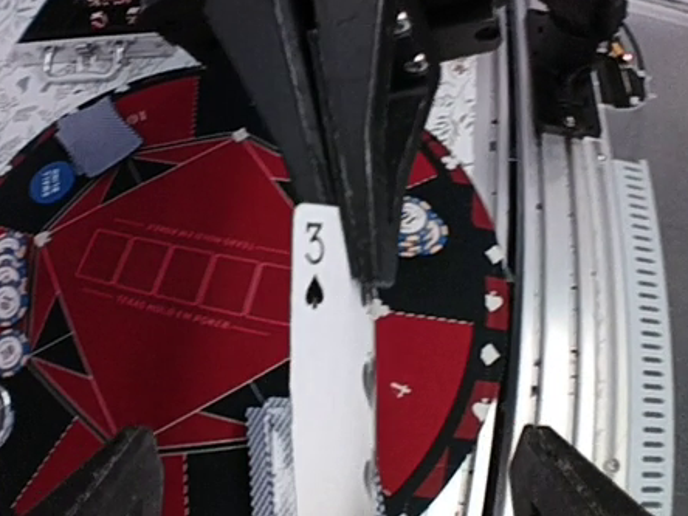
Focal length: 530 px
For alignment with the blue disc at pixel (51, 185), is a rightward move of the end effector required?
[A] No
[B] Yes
[A]

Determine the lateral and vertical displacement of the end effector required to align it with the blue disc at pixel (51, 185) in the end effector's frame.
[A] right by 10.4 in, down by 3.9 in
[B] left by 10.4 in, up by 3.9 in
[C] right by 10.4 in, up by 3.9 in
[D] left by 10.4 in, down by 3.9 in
[D]

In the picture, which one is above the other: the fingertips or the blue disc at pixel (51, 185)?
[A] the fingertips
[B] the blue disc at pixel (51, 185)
[B]

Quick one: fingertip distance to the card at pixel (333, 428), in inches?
0.5 in

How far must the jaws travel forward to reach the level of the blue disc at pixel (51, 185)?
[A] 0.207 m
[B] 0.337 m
[B]

